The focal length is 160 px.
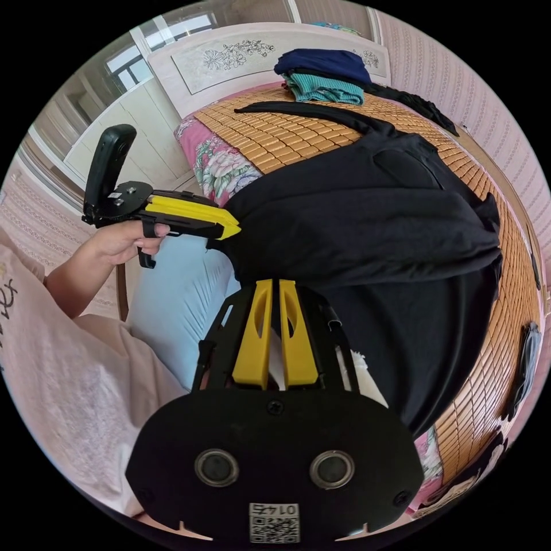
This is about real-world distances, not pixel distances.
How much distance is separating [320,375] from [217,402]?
41 millimetres

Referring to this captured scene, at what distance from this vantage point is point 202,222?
6.33 inches

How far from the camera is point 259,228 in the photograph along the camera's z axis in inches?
8.08

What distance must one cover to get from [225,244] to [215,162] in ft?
0.684

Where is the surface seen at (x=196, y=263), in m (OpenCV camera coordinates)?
(-0.146, -0.031, 0.270)

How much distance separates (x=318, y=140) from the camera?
25.1cm

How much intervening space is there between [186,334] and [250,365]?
0.278 metres

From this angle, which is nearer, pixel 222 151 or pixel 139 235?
pixel 139 235

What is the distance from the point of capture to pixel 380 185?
0.624 feet

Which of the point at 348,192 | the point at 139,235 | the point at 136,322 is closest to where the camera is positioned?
the point at 139,235

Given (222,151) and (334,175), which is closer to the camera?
(334,175)

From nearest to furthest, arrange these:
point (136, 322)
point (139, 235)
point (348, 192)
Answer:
point (139, 235)
point (348, 192)
point (136, 322)

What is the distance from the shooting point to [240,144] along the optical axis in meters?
0.275

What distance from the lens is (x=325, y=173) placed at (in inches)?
7.98

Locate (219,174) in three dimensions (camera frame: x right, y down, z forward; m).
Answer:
(-0.113, -0.207, 0.263)

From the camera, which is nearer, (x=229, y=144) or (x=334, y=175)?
(x=334, y=175)

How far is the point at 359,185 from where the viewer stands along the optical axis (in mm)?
192

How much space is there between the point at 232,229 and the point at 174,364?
28.5cm

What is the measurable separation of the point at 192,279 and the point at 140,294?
123mm

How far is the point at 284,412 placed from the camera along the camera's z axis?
42mm

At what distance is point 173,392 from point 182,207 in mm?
296

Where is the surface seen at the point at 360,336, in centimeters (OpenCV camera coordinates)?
(9.0, 6.1, 15.5)

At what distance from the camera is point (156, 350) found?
0.806 ft
